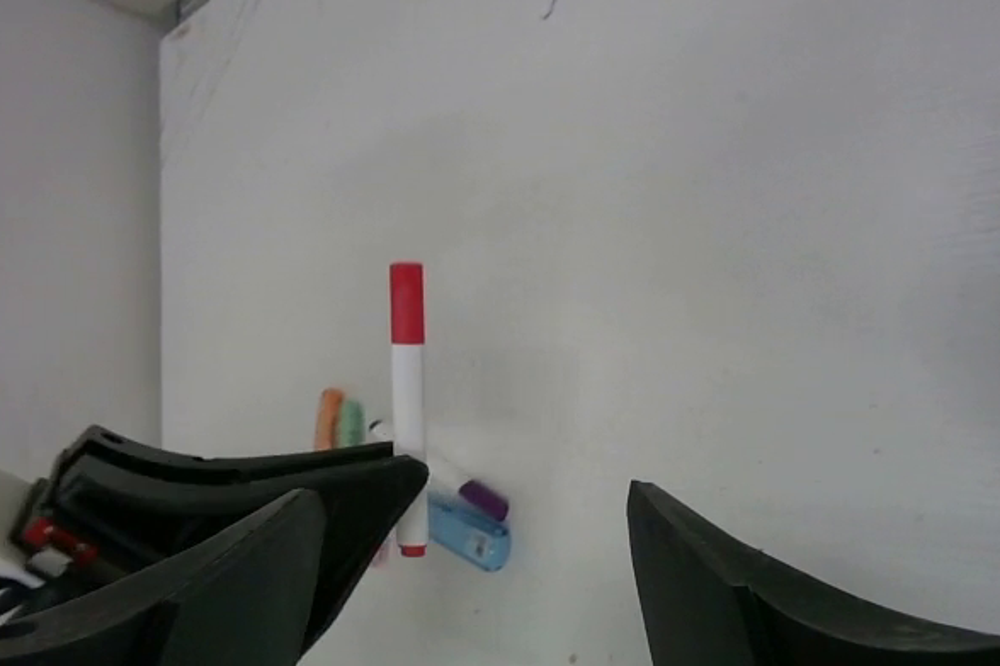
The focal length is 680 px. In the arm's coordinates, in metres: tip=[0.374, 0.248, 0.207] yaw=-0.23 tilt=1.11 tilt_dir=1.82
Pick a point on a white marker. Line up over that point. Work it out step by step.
White marker: pixel (405, 276)
Spot straight below the gripper: (780, 470)
Error right in the image ≈ -0.091 m
Error up in the image ≈ 0.076 m
Image right, in the arm's axes = (cos(yaw), sin(yaw)) = (cos(-0.23), sin(-0.23)) = (0.974, -0.228)
Image up, in the arm's axes = (-sin(yaw), cos(yaw)) = (0.228, 0.974)
Move = error right × image right + error up × image up = -0.091 × (0.974, -0.228) + 0.076 × (0.228, 0.974) = (-0.071, 0.095) m
New position = tip + move = (0.374, 0.248) + (-0.071, 0.095) = (0.303, 0.343) m
Length of the move = √((-0.071)² + 0.095²) = 0.119 m
Already lined up (within 0.02 m)? 0.119 ≥ 0.02, so no
